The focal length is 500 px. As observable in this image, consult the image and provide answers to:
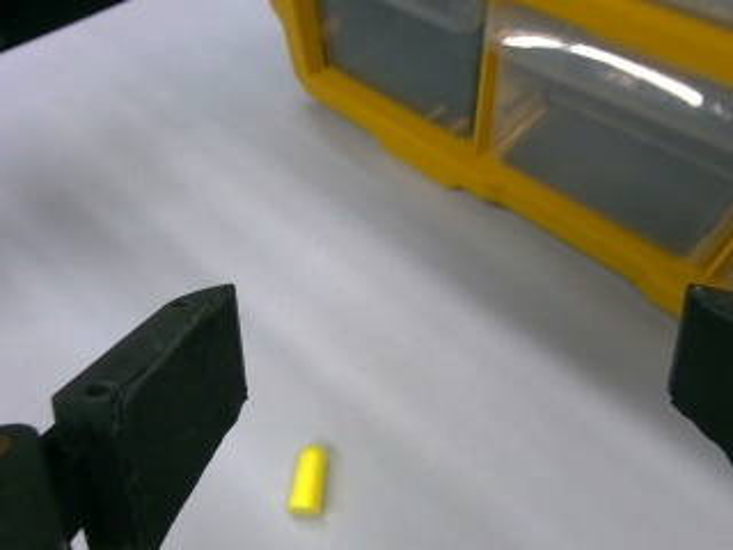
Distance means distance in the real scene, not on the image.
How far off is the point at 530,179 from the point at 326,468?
0.532ft

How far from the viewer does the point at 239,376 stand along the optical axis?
9.6 cm

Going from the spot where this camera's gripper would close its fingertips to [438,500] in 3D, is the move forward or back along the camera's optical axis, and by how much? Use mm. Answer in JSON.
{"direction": "forward", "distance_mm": 74}

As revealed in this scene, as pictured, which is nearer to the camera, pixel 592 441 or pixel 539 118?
pixel 592 441

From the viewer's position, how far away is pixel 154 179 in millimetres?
302

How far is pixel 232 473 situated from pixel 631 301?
0.621ft

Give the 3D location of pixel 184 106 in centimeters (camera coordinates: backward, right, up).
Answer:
(-34.0, -11.9, 11.2)

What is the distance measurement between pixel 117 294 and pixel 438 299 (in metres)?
0.158

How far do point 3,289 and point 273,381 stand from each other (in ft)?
0.504

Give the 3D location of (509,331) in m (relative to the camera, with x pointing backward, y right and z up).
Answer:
(-0.222, 0.065, -0.025)

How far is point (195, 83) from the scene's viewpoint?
0.355 m

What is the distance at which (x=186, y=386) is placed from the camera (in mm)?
77

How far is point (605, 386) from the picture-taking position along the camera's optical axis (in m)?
0.202

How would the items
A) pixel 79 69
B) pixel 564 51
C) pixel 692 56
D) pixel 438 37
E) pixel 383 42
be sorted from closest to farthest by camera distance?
pixel 692 56, pixel 564 51, pixel 438 37, pixel 383 42, pixel 79 69

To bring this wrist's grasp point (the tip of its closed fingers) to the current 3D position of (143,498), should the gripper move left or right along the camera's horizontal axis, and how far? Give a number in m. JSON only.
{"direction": "left", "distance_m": 0.048}

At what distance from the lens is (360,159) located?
0.296m

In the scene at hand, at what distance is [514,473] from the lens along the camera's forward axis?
0.615 ft

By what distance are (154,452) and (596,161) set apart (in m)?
0.202

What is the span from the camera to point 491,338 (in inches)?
8.69

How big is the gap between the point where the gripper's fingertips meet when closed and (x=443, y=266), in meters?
0.137

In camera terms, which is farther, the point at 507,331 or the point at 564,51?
the point at 507,331

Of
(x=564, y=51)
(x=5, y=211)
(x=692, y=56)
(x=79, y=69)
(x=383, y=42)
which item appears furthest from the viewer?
(x=79, y=69)

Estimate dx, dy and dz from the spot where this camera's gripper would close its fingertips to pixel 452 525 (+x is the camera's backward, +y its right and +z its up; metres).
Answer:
(-0.069, 0.013, -0.086)

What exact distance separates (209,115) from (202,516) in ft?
0.797

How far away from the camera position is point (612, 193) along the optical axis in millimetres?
211

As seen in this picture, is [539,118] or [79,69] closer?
[539,118]

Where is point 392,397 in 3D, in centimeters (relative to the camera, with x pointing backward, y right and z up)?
(-21.0, 1.2, -5.2)
